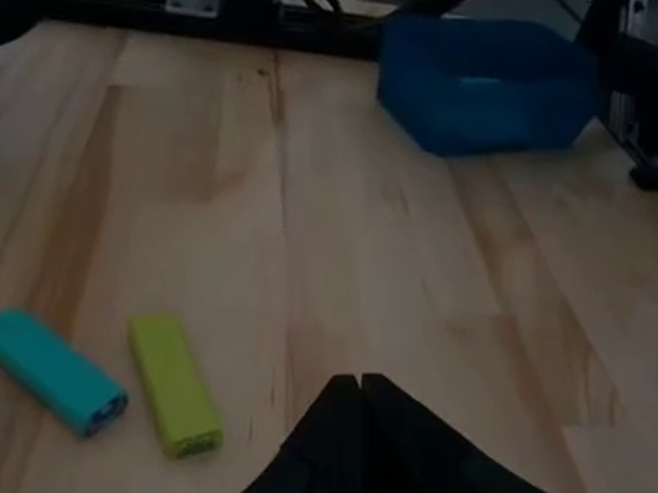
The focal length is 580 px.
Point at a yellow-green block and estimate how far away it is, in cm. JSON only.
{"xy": [188, 426], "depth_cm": 25.1}
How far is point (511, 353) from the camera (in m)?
0.330
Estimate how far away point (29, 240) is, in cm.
33.2
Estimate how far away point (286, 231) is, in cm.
37.6
